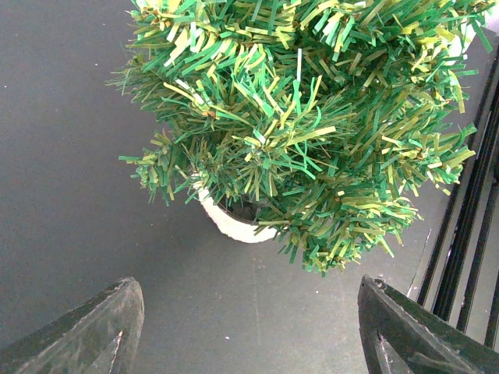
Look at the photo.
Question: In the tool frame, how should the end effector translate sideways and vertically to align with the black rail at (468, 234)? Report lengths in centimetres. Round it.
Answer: Right: 26 cm; down: 13 cm

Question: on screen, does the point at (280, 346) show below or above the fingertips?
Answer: Below

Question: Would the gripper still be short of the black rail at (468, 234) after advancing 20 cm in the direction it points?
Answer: Yes

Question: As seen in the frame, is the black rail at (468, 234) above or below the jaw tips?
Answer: Above

